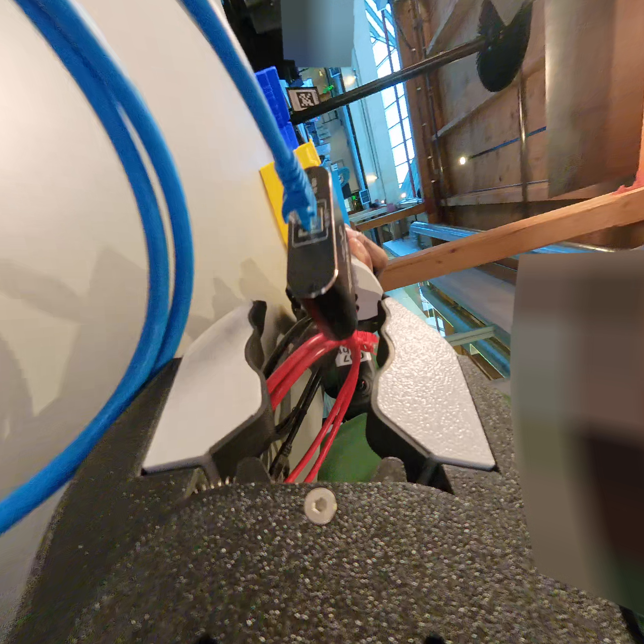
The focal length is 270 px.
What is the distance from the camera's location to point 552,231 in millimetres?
1709

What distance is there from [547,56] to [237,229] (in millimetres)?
2419

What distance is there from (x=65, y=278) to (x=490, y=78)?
6.394ft

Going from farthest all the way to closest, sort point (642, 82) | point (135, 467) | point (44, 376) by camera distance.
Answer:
point (642, 82), point (44, 376), point (135, 467)

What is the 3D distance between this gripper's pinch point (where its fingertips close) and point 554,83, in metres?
2.508

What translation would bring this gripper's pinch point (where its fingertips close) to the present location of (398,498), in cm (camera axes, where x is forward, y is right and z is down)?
(-9.3, 1.5, 4.3)

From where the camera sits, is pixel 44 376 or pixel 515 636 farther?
pixel 44 376

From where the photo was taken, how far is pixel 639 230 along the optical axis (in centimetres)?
199.7

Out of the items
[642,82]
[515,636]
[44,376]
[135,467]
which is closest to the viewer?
[515,636]

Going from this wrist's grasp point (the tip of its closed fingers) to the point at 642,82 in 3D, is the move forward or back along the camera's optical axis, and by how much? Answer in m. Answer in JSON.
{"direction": "forward", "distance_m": 1.445}

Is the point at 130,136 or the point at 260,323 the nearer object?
the point at 130,136

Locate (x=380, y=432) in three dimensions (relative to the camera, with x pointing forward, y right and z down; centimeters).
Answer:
(7.2, 1.6, 2.9)

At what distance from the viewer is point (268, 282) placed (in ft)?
1.202

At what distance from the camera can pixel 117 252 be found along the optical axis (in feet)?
0.457

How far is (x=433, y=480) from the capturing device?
0.207ft

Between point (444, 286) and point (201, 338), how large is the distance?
17.182 ft

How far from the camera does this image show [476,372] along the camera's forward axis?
8.4cm

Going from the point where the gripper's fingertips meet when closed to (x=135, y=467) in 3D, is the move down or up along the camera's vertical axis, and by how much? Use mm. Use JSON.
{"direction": "down", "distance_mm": 42}

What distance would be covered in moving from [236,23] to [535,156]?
3.577 metres

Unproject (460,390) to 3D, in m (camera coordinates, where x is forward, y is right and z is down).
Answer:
(0.078, 0.040, 0.020)

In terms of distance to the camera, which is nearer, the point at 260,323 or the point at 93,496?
the point at 93,496

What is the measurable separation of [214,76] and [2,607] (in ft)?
1.710

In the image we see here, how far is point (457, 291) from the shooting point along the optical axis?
4440mm

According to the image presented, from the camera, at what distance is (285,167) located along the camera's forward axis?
8.5 cm

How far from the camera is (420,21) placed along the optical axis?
4661 millimetres

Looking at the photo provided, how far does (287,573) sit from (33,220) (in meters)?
0.147

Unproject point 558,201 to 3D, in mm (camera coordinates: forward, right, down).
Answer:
(2950, 2587, -1320)
